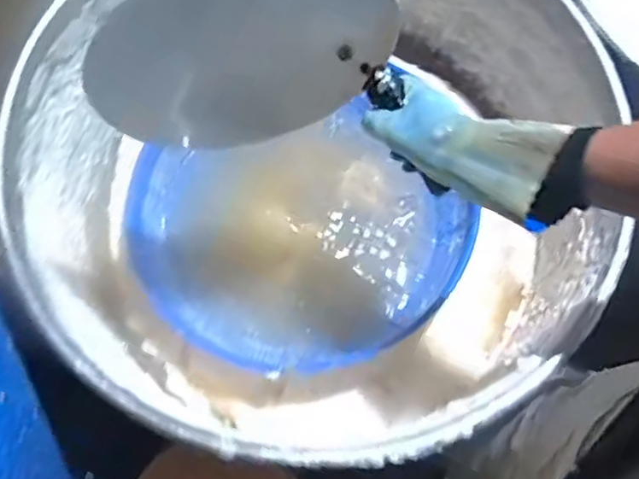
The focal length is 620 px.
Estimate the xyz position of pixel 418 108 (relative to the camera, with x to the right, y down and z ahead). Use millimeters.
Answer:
(104, -138, 648)

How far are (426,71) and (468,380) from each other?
22.38 inches

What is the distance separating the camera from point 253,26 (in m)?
0.660

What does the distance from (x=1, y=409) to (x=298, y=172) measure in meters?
0.599

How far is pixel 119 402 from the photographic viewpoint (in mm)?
678

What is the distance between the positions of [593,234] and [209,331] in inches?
22.44

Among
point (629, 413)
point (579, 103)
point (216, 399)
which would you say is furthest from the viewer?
point (216, 399)

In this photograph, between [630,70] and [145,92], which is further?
[630,70]

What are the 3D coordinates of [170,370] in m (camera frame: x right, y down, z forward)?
(-0.238, 0.209, 0.993)

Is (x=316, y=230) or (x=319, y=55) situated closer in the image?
(x=319, y=55)

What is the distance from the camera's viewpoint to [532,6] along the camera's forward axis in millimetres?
894

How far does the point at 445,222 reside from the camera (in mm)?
1037

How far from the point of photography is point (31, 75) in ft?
2.752

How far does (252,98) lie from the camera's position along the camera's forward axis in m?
0.729

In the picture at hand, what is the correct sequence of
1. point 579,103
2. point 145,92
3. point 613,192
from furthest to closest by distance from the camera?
point 579,103
point 145,92
point 613,192

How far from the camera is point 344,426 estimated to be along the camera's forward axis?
969 millimetres

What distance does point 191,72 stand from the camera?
27.05 inches

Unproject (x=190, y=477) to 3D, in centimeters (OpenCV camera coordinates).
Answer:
(-19.7, 36.2, 95.0)

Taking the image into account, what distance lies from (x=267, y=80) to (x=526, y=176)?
0.317 m

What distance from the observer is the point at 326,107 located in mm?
745

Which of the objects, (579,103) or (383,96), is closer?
(383,96)

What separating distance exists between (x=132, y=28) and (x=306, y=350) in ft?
1.785

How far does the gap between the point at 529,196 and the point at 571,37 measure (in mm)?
410
